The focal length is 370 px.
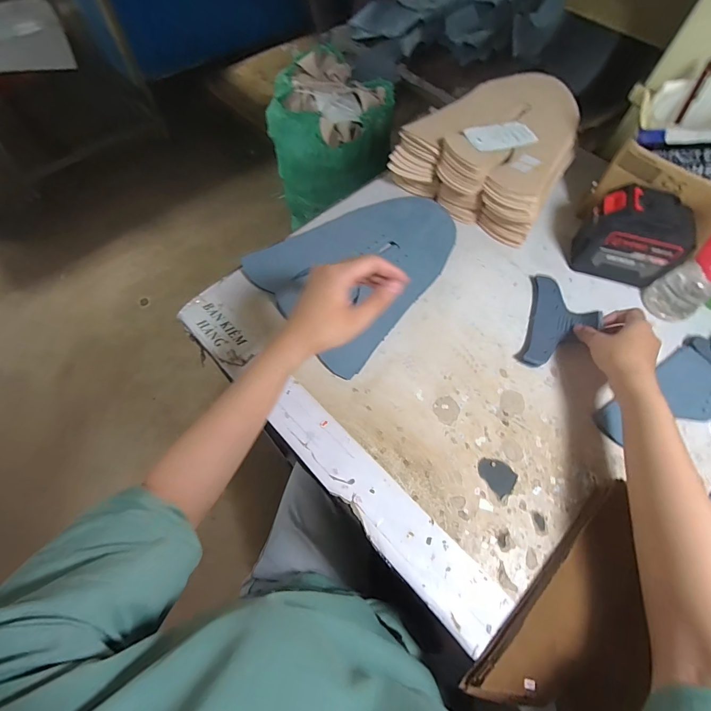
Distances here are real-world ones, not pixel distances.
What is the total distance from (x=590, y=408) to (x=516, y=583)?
22.0 centimetres

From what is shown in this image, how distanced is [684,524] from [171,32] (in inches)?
102.22

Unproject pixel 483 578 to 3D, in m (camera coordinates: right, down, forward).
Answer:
(0.125, 0.217, 0.362)

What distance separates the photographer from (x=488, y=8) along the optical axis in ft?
3.941

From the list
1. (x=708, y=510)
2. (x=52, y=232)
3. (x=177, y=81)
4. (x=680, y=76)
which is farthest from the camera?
(x=177, y=81)

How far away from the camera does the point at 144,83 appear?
6.308 ft

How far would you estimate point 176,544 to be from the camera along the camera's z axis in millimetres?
306

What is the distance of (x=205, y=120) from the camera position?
201.2cm

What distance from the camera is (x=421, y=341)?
47.9 centimetres

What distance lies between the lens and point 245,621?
23.1 cm

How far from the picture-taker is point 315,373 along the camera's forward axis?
45.6 centimetres

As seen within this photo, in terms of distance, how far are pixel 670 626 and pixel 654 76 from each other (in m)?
0.686

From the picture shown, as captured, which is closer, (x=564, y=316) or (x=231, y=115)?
(x=564, y=316)

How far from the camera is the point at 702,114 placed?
0.479 m

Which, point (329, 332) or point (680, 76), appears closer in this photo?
point (329, 332)

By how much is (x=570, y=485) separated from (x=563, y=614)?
127 millimetres

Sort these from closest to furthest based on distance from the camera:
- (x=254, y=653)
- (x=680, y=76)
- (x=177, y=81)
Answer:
(x=254, y=653)
(x=680, y=76)
(x=177, y=81)

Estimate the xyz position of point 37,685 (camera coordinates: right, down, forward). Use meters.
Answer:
(-0.145, 0.151, 0.170)

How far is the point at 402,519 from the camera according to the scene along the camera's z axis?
0.385m

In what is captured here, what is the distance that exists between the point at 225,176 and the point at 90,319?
1082mm

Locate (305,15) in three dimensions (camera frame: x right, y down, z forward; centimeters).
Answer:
(-29.4, -199.2, 217.4)

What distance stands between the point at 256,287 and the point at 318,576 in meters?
0.395

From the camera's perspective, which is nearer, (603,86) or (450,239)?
(450,239)
